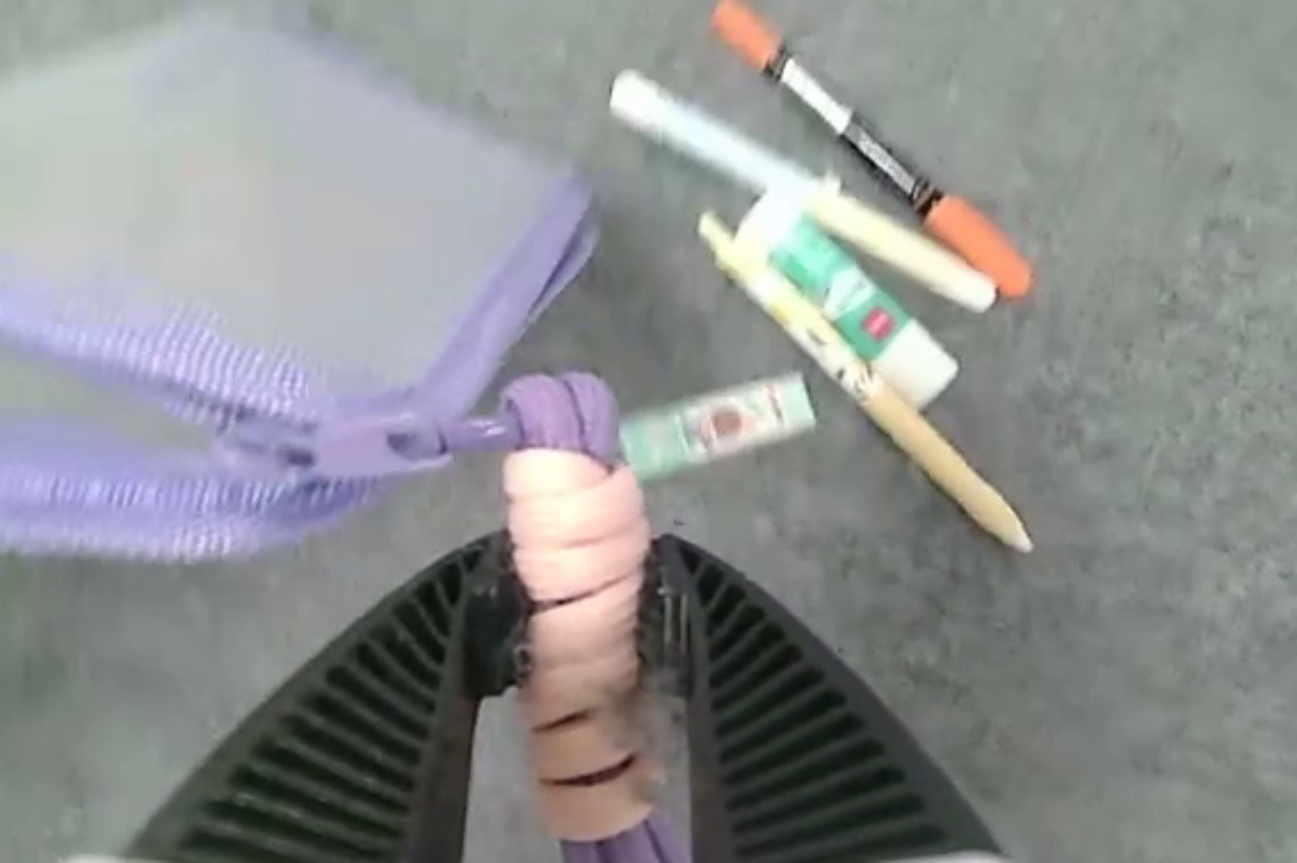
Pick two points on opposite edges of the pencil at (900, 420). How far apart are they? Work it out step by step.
Real size ≈ 14.4 cm
Edges: (701, 218), (1028, 550)
Size in the image = √((1028 − 701)² + (550 − 218)²) = 466 px
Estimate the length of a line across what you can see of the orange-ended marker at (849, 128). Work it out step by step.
Real size ≈ 13.7 cm
Edges: (715, 10), (1028, 286)
Size in the image = √((1028 − 715)² + (286 − 10)²) = 417 px
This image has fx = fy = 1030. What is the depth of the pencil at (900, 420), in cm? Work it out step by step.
Distance from the camera = focal length × real size / size in the image = 1030 × 14.4 / 466 = 31.8 cm
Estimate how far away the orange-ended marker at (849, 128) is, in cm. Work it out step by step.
Distance from the camera = focal length × real size / size in the image = 1030 × 13.7 / 417 = 33.8 cm
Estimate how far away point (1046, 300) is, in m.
0.337
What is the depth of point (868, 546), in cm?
31.1
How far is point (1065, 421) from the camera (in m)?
0.329
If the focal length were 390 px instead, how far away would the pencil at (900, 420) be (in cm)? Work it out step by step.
Distance from the camera = focal length × real size / size in the image = 390 × 14.4 / 466 = 12.1 cm
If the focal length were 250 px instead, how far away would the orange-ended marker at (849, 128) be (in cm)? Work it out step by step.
Distance from the camera = focal length × real size / size in the image = 250 × 13.7 / 417 = 8.2 cm
